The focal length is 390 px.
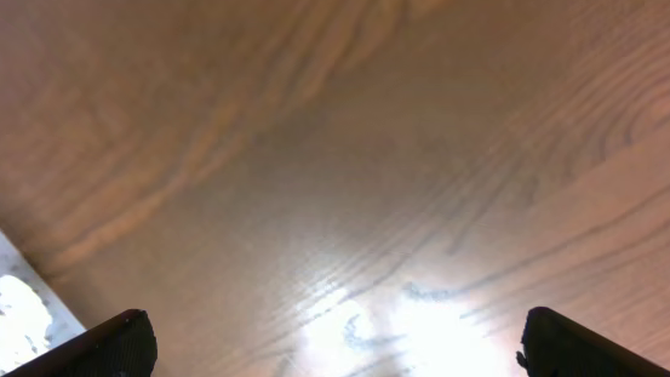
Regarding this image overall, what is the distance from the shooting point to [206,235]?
347mm

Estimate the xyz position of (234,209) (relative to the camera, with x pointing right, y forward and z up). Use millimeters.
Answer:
(-87, 340, -18)

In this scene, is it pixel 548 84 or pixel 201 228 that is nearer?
pixel 548 84

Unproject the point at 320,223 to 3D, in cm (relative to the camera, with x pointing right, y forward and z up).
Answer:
(-1.3, 33.8, -3.0)

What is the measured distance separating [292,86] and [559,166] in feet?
0.735

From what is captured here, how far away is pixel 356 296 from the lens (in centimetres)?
35.1

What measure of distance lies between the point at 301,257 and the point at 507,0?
10.25 inches

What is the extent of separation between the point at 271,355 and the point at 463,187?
23.4cm

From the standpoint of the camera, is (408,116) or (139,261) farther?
(139,261)

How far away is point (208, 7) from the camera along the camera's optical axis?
1.006 ft

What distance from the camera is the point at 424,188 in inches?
12.88

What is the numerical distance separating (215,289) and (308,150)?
0.155 m

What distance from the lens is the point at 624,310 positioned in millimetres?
340

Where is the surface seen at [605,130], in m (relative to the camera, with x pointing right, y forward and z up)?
(0.213, 0.310, 0.046)

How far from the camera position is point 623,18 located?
0.293 meters

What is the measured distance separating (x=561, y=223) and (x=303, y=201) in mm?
217

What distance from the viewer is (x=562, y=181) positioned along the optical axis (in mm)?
320

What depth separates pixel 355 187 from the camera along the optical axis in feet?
1.083

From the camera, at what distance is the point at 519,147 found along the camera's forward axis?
12.45 inches

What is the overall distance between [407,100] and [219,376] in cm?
31.1
